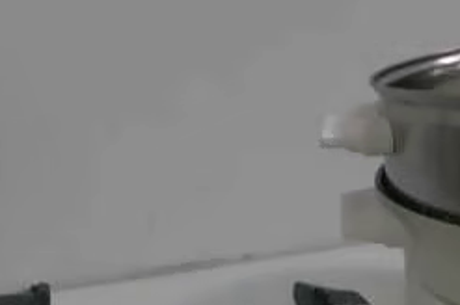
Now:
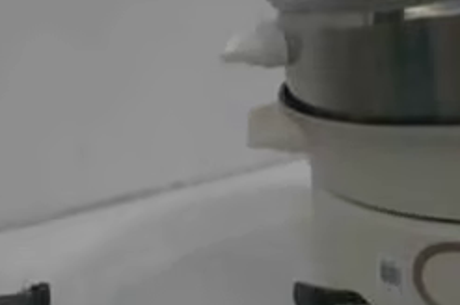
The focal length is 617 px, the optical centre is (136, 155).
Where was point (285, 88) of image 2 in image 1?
[383, 174]
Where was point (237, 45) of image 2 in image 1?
[334, 131]
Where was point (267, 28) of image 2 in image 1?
[368, 113]
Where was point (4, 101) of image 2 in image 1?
[81, 160]
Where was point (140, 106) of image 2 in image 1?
[217, 174]
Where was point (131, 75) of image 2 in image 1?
[209, 141]
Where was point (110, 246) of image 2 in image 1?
out of view
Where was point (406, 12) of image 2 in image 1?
out of view
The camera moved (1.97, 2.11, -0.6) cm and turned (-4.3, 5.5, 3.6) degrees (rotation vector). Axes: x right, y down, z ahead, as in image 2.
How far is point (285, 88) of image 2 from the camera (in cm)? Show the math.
In image 1: (383, 174)
Lens distortion: small
With the camera's turn undone = (383, 174) rotated by (4.3, -5.5, -3.6) degrees = (316, 115)
Shift in x = 316 - 285 = 31 px
Pixels from centre = 316 - 136 = 180 px
Depth = (focal length * move right - pixels from centre * move ahead) / shift = (617 * 1.97 - 180 * (-0.6)) / 31 = (1215.49 - (-108)) / 31 = 1323.49 / 31 = 42.7 cm
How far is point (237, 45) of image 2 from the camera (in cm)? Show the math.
In image 1: (334, 131)
Lens distortion: small
With the camera's turn undone = (334, 131) rotated by (4.3, -5.5, -3.6) degrees = (268, 75)
Shift in x = 268 - 237 = 31 px
Pixels from centre = 268 - 136 = 132 px
Depth = (focal length * move right - pixels from centre * move ahead) / shift = (617 * 1.97 - 132 * (-0.6)) / 31 = (1215.49 - (-79.2)) / 31 = 1294.69 / 31 = 41.8 cm
